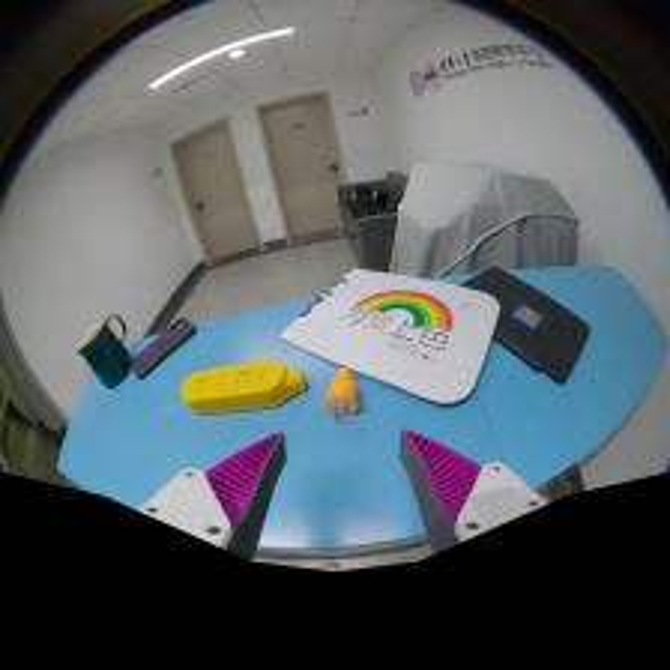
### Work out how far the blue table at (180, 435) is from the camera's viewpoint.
0.29 metres

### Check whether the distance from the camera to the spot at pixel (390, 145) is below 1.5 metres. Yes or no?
no

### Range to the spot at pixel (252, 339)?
0.42 metres

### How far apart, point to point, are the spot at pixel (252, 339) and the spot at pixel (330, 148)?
3.34 metres

